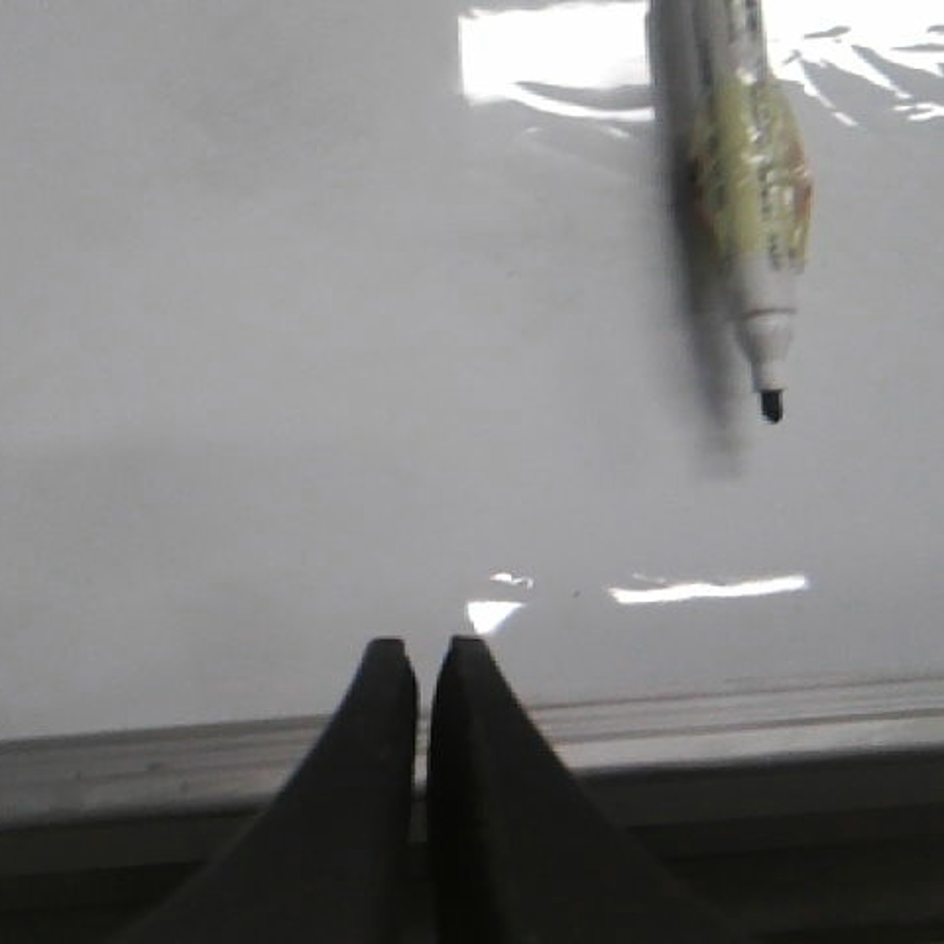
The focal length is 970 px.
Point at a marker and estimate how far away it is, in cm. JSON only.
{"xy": [752, 176], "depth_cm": 22.7}
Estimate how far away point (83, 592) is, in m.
0.229
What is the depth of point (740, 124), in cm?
23.0
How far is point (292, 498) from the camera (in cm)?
23.5
